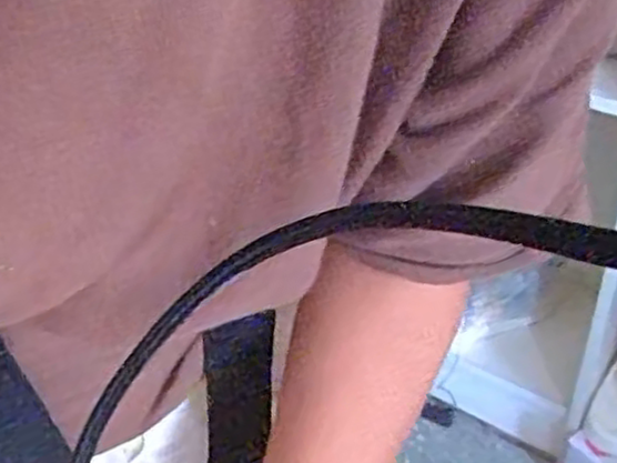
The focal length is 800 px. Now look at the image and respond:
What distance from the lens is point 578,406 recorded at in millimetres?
1198

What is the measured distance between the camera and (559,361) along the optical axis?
4.097 feet

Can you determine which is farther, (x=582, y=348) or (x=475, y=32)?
(x=582, y=348)

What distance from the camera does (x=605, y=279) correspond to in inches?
46.09

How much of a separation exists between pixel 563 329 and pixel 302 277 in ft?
3.453

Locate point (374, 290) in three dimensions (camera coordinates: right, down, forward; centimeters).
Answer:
(2.7, 2.4, 32.4)

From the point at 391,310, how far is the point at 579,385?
99.6 cm

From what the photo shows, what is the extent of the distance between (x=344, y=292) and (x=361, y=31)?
0.153m

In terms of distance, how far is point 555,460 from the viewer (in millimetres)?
1231

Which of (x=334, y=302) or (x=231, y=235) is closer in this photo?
(x=231, y=235)

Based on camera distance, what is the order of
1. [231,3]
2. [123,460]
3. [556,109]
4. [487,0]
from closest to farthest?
1. [231,3]
2. [487,0]
3. [556,109]
4. [123,460]

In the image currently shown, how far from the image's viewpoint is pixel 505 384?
131.1 cm

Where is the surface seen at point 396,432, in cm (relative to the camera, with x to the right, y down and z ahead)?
(3.8, 8.6, 34.7)

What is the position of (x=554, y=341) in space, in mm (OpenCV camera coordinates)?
(395, 177, 1261)

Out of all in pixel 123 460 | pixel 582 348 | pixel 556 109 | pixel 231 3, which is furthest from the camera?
pixel 582 348

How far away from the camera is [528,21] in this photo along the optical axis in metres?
0.212

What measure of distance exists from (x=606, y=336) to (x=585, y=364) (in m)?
0.054

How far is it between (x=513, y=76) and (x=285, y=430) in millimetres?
193

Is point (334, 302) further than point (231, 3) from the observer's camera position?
Yes

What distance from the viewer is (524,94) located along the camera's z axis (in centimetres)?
23.3

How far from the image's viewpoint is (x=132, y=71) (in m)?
0.186

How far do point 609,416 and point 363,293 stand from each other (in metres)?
1.001

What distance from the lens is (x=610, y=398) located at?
4.006 feet
